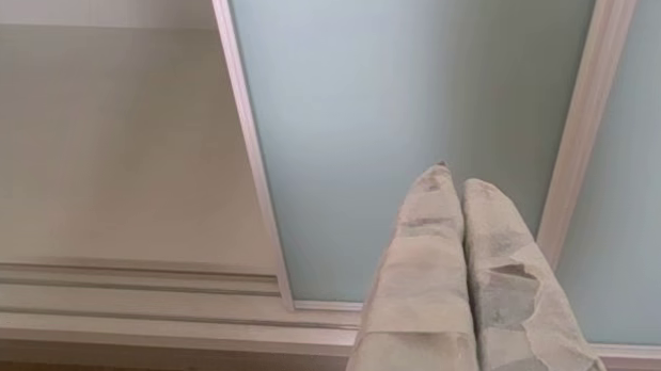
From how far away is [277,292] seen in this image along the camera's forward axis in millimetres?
874

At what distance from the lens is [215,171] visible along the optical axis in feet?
3.363

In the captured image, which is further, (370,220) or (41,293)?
(41,293)

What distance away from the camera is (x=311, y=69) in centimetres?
57.5

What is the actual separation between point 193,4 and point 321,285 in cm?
63.4

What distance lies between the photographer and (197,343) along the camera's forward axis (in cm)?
85.0

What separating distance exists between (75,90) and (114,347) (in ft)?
1.580

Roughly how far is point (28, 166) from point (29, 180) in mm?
28

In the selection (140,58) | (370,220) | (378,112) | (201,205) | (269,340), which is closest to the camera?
(378,112)

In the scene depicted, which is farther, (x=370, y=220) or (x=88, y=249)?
(x=88, y=249)

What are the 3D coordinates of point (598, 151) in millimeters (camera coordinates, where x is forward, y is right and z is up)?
(551, 220, 28)

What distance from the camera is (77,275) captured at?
0.919 meters

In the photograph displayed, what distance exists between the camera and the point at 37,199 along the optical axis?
3.310ft

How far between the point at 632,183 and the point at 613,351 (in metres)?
0.278

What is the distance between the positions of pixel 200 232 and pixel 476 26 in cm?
54.7

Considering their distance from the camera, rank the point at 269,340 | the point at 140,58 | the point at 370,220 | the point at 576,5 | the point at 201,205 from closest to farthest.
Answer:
the point at 576,5, the point at 370,220, the point at 269,340, the point at 201,205, the point at 140,58

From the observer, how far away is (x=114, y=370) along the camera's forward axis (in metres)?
0.906

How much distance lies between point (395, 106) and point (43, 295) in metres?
0.564

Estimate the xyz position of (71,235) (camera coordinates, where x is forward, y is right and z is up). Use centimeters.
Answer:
(96.3, -35.0, -6.9)

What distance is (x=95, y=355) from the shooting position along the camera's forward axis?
892 mm

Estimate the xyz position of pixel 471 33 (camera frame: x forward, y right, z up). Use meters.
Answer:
(0.525, 0.108, 0.116)

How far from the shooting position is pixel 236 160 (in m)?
1.036

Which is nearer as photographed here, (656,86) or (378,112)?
(656,86)
